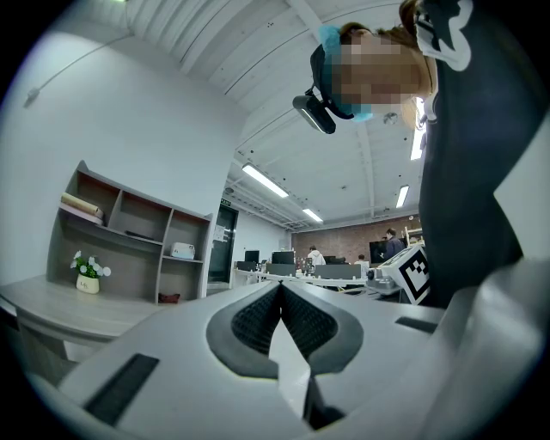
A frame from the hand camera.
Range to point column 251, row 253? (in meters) around 3.56 m
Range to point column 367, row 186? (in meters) around 2.82 m
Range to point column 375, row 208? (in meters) around 3.65 m
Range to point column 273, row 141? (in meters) around 1.97 m
